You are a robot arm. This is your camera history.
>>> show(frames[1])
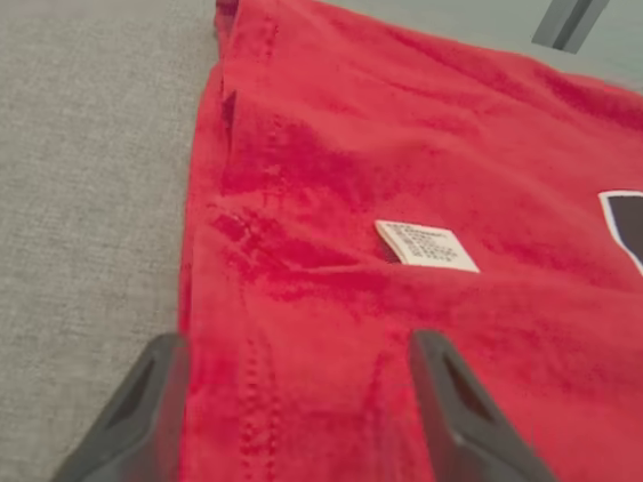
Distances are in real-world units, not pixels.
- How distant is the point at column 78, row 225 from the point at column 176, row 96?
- Looks like 75 mm.
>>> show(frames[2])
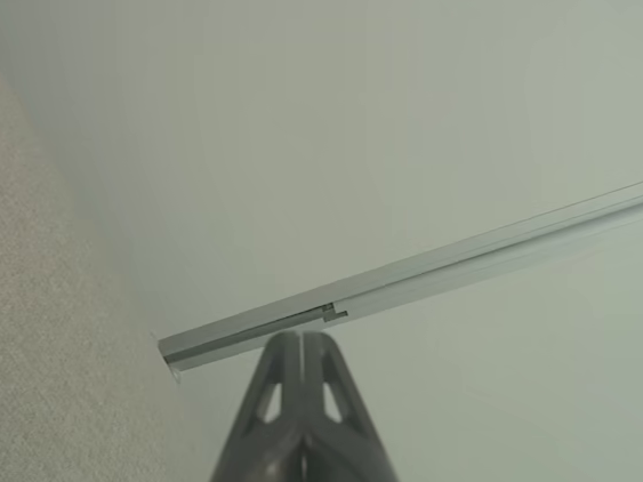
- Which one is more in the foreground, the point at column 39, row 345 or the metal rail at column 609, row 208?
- Looks like the point at column 39, row 345.
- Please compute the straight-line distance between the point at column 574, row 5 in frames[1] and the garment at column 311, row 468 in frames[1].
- Estimated: 696 mm.
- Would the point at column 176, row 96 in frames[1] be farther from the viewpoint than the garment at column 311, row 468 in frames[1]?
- yes
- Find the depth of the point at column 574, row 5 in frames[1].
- It's about 661 mm away.
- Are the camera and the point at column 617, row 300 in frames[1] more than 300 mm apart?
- no
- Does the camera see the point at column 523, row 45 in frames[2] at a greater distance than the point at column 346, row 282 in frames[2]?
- no
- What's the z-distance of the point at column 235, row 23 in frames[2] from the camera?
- 602 mm from the camera.
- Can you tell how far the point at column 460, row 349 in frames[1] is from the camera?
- Roughly 145 mm.
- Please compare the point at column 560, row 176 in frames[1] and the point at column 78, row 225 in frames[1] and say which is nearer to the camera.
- The point at column 78, row 225 in frames[1] is closer to the camera.
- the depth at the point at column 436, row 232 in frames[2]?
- Maybe 683 mm.
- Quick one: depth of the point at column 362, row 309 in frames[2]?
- The depth is 719 mm.
